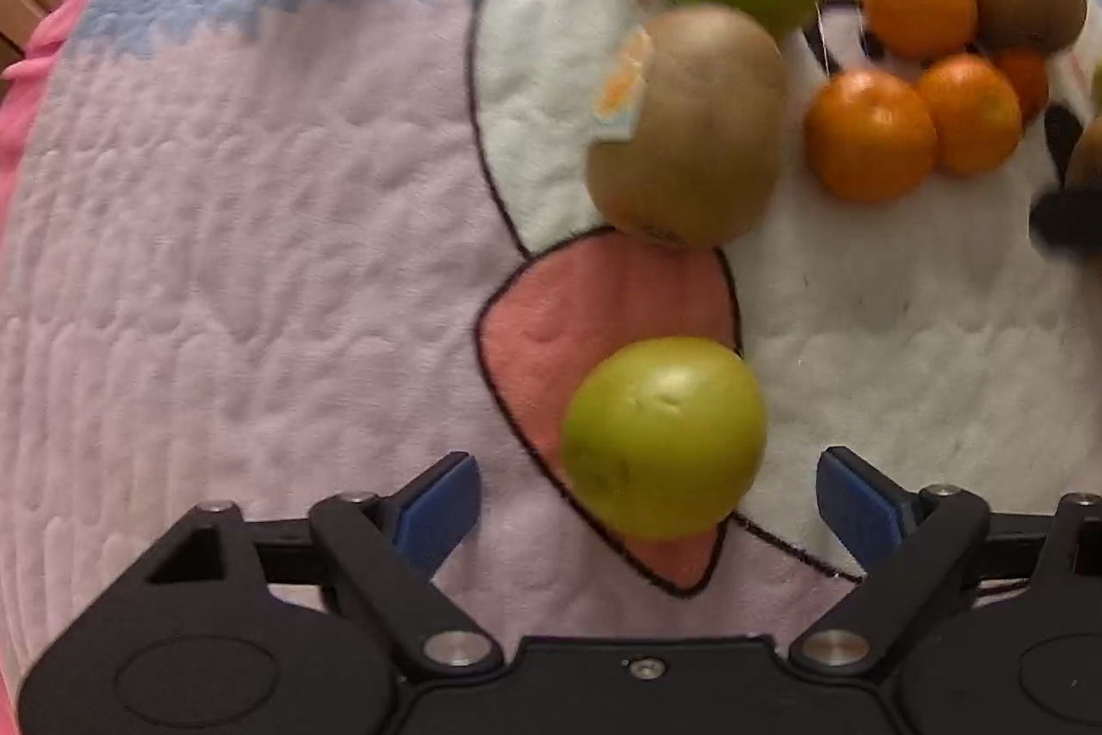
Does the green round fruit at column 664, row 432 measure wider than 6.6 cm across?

No

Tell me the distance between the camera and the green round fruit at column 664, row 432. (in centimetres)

The green round fruit at column 664, row 432 sits about 12.7 cm away.

